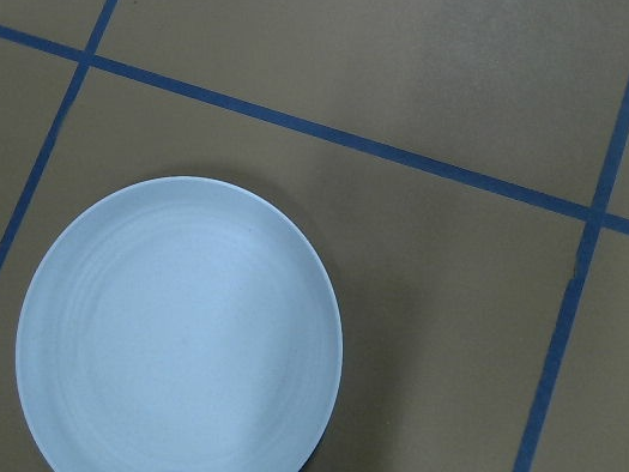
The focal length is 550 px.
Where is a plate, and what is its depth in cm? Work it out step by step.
Location: (180, 328)
Opposite edges: (19, 324), (339, 324)
Apparent size = 339 - 19 = 320 px
Real size: about 22.7 cm
Distance from the camera = focal length * real size / apparent size = 550 * 22.7 / 320 = 39.0 cm
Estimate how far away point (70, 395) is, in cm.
38.8
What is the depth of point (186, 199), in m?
0.40
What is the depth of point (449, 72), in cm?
40.6
